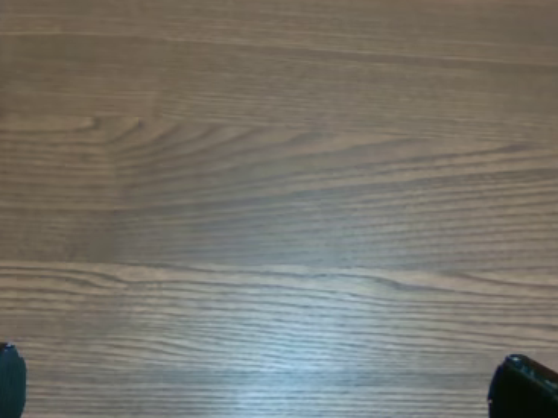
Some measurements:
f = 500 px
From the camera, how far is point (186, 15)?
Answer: Approx. 451 mm.
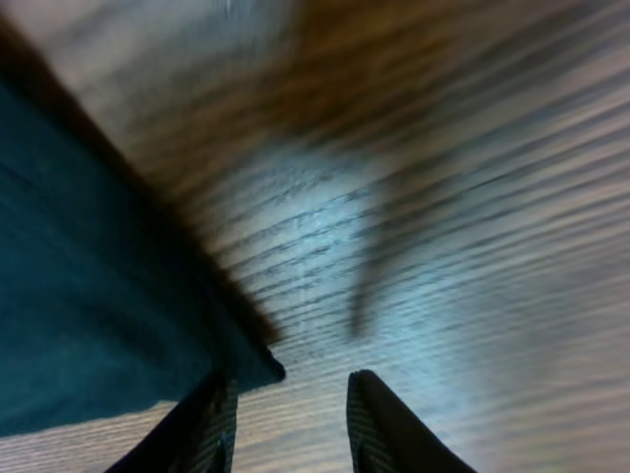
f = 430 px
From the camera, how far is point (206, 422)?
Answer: Approx. 72 mm.
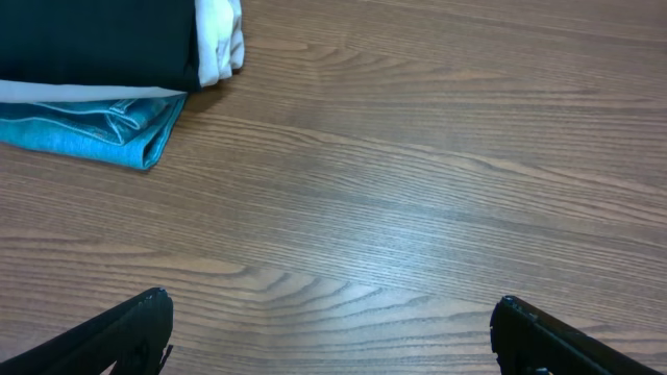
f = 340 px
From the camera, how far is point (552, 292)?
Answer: Approx. 339 mm.
